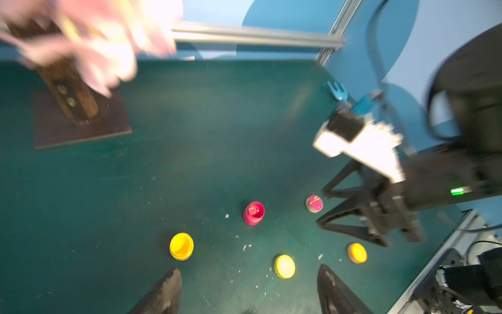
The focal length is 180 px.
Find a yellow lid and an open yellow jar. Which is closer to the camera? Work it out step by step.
Yellow lid: at (284, 266), depth ≈ 29.0 cm
Open yellow jar: at (181, 246), depth ≈ 25.4 cm
Depths: 25.4 < 29.0
Answer: open yellow jar
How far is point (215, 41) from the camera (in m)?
0.478
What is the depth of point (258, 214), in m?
0.313
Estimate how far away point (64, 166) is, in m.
0.280
